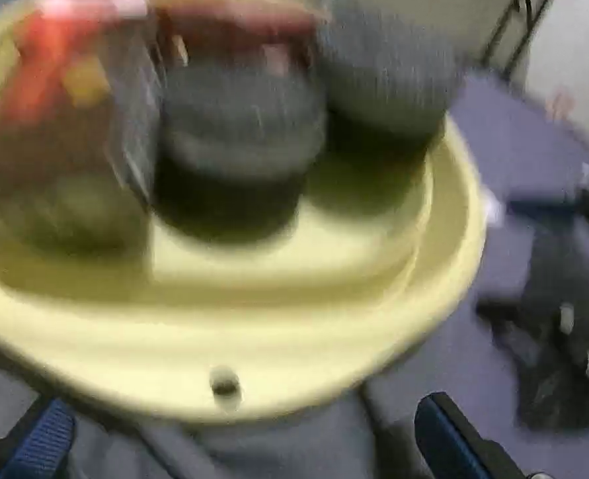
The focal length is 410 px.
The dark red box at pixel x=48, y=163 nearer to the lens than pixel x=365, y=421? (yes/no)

yes

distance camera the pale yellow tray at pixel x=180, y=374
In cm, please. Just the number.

10.8

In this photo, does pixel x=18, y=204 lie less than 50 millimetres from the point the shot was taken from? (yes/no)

no

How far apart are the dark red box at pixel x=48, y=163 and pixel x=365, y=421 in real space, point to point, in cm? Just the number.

14.4

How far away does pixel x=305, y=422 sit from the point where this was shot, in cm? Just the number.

13.4

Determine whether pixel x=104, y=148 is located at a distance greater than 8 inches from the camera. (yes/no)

no

